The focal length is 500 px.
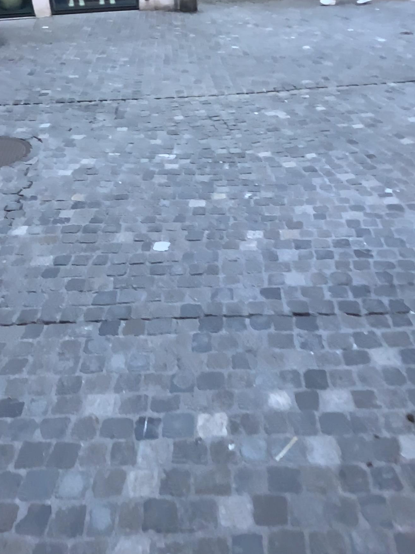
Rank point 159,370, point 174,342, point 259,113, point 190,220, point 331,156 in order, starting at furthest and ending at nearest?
point 259,113
point 331,156
point 190,220
point 174,342
point 159,370

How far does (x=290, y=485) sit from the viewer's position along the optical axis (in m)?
1.41

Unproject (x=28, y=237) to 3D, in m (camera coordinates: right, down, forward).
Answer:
(-0.96, -0.21, 2.71)

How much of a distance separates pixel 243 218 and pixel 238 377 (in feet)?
4.01

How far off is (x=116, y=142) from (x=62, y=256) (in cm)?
167

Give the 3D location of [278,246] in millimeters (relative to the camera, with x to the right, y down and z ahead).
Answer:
(357, -151, 2518)

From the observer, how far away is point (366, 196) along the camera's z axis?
9.71ft

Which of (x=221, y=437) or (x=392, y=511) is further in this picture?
(x=221, y=437)

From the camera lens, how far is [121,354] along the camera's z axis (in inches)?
75.3

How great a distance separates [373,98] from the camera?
468 cm

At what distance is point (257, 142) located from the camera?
3813mm

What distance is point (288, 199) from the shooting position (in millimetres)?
2972

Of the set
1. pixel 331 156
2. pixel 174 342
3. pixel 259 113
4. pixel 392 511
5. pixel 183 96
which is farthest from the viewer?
pixel 183 96

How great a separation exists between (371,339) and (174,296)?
2.74ft

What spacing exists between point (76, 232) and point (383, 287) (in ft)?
5.22

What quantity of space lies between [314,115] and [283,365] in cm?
308

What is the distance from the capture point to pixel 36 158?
12.0ft

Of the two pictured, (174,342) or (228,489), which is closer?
(228,489)

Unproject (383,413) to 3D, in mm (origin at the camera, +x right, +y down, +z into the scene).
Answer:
(563, 437, 1618)

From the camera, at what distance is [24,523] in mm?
1345

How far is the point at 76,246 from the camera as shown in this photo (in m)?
2.59

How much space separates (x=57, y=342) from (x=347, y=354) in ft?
3.64

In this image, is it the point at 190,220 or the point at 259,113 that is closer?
the point at 190,220
